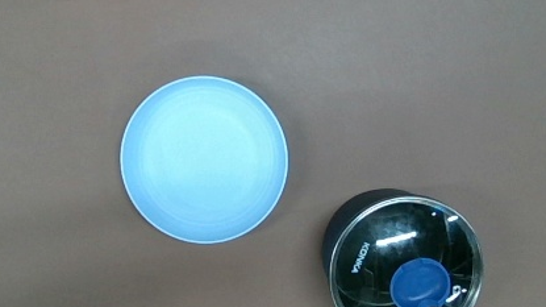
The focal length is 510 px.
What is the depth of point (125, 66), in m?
0.614
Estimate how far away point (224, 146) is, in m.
0.627
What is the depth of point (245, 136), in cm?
62.5
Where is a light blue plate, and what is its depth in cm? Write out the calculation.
Location: (205, 158)
Edges: (120, 160), (288, 160)
Size in pixels = 288 - 120 = 168 px
Physical size: about 20.1 cm
Depth = focal length * physical size / size in pixels = 510 * 20.1 / 168 = 61.0 cm
